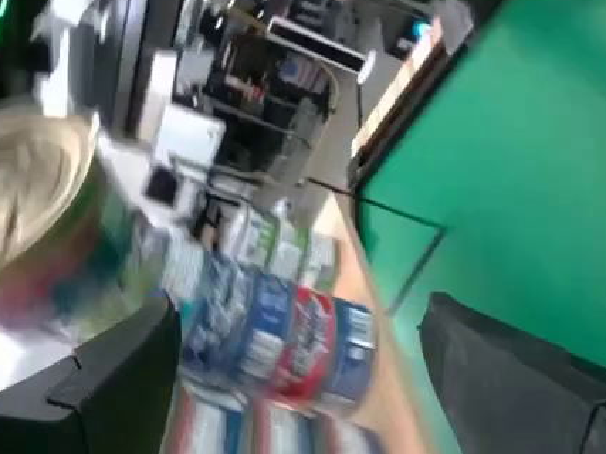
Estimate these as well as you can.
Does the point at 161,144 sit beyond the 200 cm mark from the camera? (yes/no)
yes
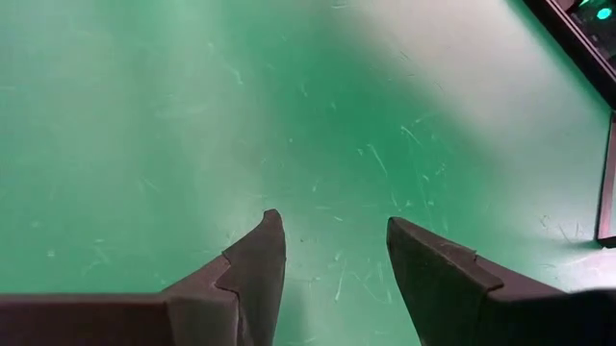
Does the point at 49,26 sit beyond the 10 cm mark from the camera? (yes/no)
yes
